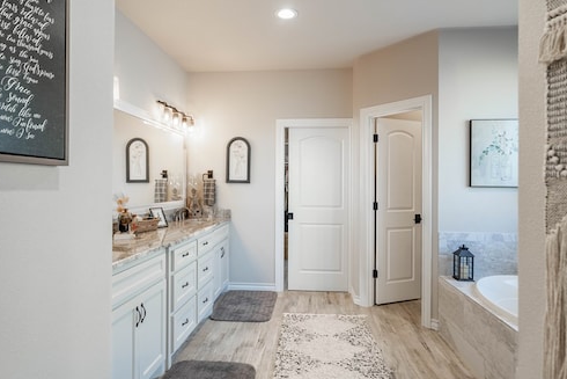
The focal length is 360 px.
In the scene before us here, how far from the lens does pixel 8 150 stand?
98 centimetres

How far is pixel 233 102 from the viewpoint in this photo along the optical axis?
4.28m

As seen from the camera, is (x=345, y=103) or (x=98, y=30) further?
(x=345, y=103)

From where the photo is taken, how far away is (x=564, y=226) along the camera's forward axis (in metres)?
0.62

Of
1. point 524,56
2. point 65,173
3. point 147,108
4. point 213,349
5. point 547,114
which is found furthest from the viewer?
point 147,108

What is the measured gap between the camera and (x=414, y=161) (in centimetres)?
400

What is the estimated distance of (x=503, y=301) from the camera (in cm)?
277

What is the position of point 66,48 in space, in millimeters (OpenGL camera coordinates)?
(-728, 474, -1189)

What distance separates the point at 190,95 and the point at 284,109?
1.16 m

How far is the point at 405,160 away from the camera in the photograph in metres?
3.95

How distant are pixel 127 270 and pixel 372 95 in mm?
2909

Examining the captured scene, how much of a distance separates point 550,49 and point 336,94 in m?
3.63

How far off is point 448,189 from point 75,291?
2.91 m

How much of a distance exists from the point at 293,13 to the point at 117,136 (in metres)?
1.69

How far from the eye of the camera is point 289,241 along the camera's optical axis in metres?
4.31

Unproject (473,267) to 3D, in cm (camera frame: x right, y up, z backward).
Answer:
(161, -66, -305)

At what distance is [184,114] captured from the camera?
4051mm

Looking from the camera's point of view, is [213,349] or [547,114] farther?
[213,349]

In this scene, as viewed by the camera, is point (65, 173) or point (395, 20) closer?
point (65, 173)

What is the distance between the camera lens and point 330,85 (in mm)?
4191

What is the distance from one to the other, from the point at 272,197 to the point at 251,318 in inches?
56.3

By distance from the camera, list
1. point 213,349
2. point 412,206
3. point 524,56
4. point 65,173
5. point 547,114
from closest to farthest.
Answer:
point 547,114
point 524,56
point 65,173
point 213,349
point 412,206

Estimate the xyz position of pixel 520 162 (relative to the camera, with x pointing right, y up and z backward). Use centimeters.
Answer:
(55, 6, -84)
